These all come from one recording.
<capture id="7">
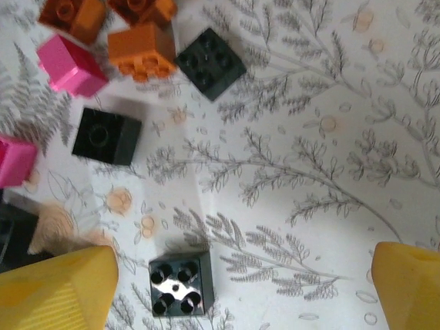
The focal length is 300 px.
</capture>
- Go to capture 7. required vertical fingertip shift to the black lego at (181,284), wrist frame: down: 68 millimeters
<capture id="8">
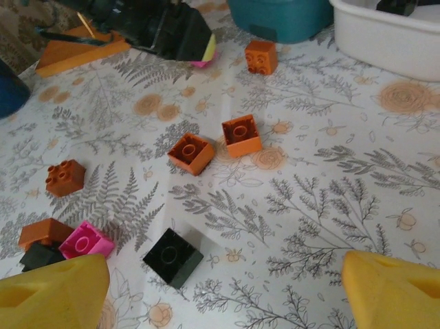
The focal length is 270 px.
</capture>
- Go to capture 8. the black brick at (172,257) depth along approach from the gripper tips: 84 millimeters
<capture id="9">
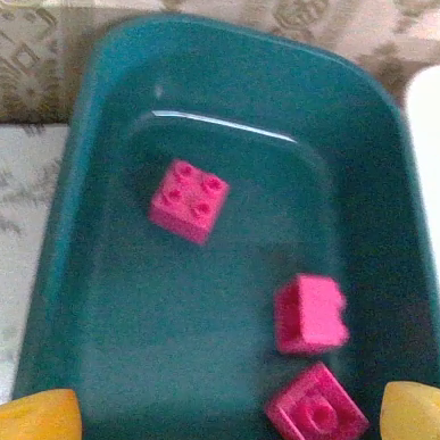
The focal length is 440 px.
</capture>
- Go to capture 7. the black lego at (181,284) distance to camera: 166 millimeters
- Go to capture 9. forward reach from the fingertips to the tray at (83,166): 115 millimeters
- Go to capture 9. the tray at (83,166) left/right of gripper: left
